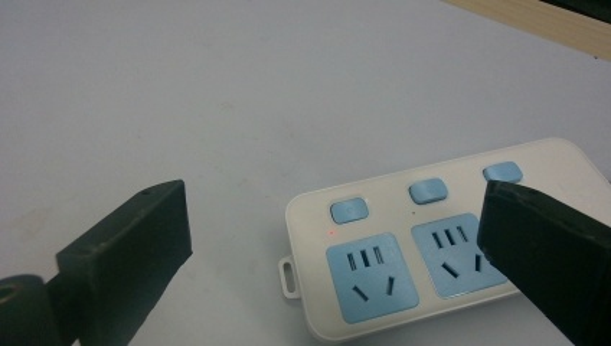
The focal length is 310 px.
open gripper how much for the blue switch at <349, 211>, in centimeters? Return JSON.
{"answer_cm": 1}
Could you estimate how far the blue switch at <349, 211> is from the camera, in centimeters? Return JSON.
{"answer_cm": 16}
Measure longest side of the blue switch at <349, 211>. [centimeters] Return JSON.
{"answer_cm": 2}
